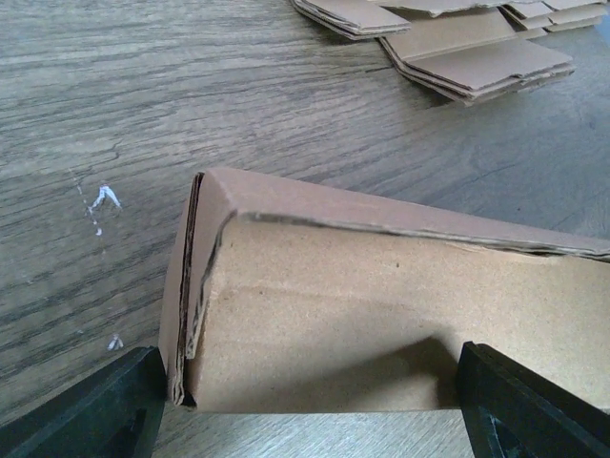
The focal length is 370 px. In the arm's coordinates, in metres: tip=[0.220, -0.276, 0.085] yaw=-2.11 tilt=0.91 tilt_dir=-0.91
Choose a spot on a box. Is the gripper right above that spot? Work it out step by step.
Box: pixel (315, 298)
Spot straight below the gripper: (311, 368)
Error right in the image ~ -0.009 m
Error up in the image ~ 0.013 m
Image right, in the arm's axes = (cos(yaw), sin(yaw)) = (cos(-2.11), sin(-2.11)) = (-0.513, -0.858)
Image up, in the arm's axes = (-sin(yaw), cos(yaw)) = (0.858, -0.513)
Move = error right * image right + error up * image up = -0.009 * (-0.513, -0.858) + 0.013 * (0.858, -0.513) = (0.016, 0.001) m
New position = tip + move = (0.220, -0.276) + (0.016, 0.001) = (0.236, -0.275) m
Length of the move = sqrt(0.016**2 + 0.001**2) = 0.016 m
Lined up (within 0.02 m)? 0.016 < 0.02, so yes
